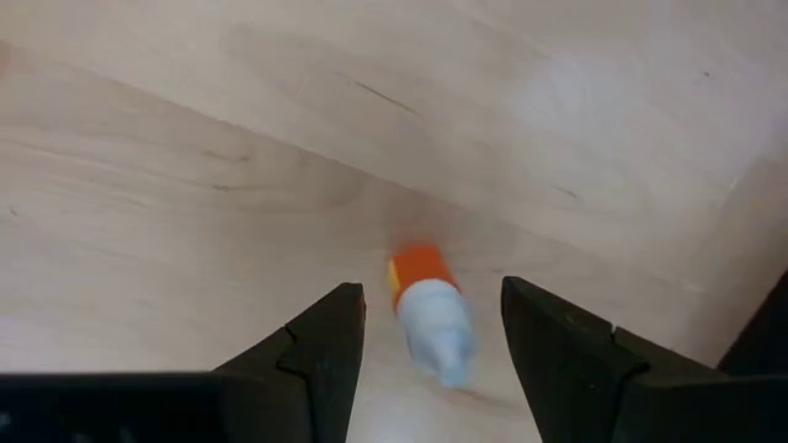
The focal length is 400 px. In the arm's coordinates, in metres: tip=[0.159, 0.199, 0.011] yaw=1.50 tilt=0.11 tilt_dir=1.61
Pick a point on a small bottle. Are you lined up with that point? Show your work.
Small bottle: at (430, 311)
Going straight down, the gripper lands at: (435, 290)
Error right in the image ≈ -0.004 m
Error up in the image ≈ 0.005 m, ignoring height (the point only appears below the landing spot because of the viewpoint)
Image right, in the arm's axes = (cos(yaw), sin(yaw)) = (cos(1.50), sin(1.50)) = (0.071, 0.997)
Image up, in the arm's axes = (-sin(yaw), cos(yaw)) = (-0.997, 0.071)
Move = error right × image right + error up × image up = -0.004 × (0.071, 0.997) + 0.005 × (-0.997, 0.071) = (-0.005, -0.004) m
Target = tip + move = (0.159, 0.199) + (-0.005, -0.004) = (0.154, 0.195) m
Length of the move = √((-0.005)² + (-0.004)²) = 0.006 m
Lined up (within 0.02 m)? 0.006 < 0.02, so yes
